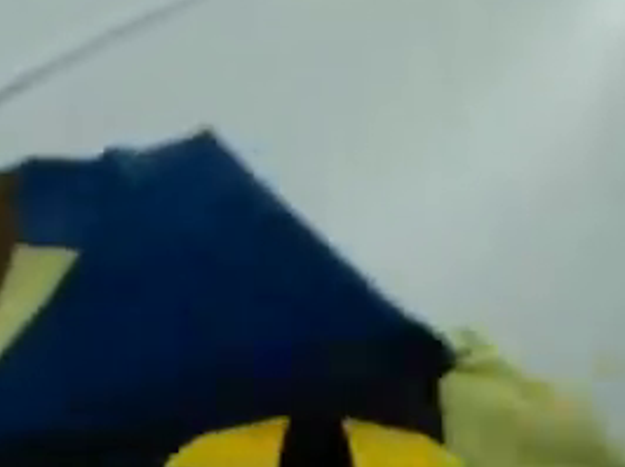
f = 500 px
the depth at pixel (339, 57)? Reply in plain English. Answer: 0.280 m or so.
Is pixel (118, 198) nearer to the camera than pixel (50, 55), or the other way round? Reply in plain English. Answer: Pixel (118, 198), I think.
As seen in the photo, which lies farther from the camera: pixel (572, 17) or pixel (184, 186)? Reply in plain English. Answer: It's pixel (572, 17).
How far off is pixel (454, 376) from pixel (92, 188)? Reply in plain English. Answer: approx 0.174 m
